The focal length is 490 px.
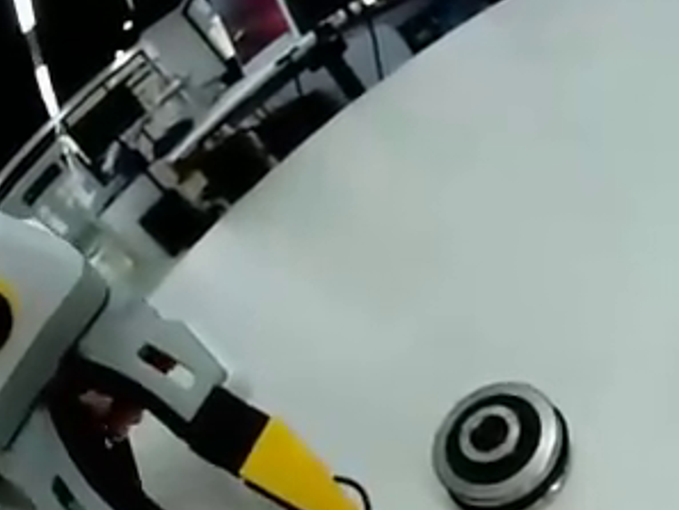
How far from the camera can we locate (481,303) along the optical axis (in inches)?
8.34

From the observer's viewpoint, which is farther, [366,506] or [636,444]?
[366,506]

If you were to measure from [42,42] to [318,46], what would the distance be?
4.105 metres

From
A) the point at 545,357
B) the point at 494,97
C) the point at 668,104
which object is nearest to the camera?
the point at 545,357

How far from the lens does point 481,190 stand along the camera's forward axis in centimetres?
28.8

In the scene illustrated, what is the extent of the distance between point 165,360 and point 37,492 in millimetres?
68

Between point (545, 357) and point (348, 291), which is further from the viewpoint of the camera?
point (348, 291)

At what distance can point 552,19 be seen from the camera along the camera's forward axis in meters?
0.535

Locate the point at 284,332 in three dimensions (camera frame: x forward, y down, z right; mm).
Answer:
(295, 47, -34)

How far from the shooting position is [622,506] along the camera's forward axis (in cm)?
10.7

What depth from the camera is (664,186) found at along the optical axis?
0.197 metres

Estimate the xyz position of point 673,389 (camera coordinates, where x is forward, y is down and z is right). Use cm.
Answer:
(12.4, 3.9, 10.7)

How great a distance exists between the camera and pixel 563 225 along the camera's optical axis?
0.720 ft

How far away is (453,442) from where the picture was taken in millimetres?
141

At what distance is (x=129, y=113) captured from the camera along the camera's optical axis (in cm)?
295.5

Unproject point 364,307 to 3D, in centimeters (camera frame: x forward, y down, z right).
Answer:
(26.4, 2.9, 1.4)

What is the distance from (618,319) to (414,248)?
139 mm

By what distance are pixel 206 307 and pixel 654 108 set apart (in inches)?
14.88

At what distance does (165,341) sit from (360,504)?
9.4 cm

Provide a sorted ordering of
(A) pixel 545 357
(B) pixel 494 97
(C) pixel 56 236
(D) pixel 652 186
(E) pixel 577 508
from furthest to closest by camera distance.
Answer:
(B) pixel 494 97 > (D) pixel 652 186 > (A) pixel 545 357 > (C) pixel 56 236 > (E) pixel 577 508

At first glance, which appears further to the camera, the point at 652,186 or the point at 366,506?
the point at 652,186

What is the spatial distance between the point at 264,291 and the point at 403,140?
19.1 centimetres

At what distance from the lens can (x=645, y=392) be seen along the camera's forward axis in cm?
13.0
